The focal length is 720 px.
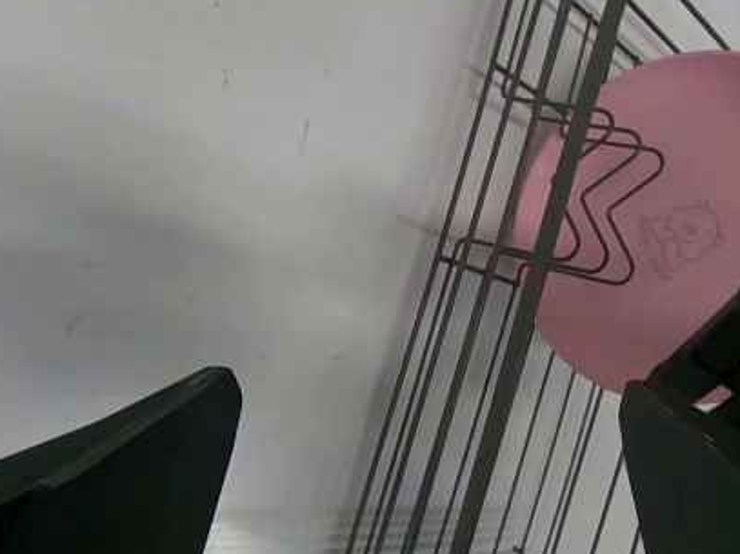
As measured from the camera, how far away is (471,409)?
1.496 feet

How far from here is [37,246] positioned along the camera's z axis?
11.24 inches

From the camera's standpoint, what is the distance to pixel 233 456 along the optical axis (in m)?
0.355

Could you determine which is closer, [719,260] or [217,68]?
[217,68]

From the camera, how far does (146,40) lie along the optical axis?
11.66 inches

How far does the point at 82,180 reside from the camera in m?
0.291

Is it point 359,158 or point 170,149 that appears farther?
point 359,158

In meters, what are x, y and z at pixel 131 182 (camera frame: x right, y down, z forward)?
(-0.095, -0.038, 0.303)

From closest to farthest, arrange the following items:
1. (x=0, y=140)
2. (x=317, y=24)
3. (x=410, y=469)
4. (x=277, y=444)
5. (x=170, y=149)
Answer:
(x=0, y=140), (x=170, y=149), (x=317, y=24), (x=277, y=444), (x=410, y=469)

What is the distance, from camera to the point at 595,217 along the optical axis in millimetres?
418

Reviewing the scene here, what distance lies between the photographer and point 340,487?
1.316ft

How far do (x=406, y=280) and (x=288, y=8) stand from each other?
15.4 centimetres

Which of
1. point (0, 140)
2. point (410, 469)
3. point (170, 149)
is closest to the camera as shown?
point (0, 140)

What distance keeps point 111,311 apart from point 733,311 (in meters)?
0.238

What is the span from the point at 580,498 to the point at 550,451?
79 millimetres

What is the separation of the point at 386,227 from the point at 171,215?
11.8 centimetres

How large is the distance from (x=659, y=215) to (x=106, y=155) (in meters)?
0.290

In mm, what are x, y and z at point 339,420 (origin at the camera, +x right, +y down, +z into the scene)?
(-16, 78, 392)

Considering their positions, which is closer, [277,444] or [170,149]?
[170,149]

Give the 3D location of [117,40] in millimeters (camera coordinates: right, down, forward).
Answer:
(-96, -90, 290)

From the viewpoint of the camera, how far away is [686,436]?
4.03 inches

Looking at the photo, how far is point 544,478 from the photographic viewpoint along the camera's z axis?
1.703 ft

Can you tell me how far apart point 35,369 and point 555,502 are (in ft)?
1.291
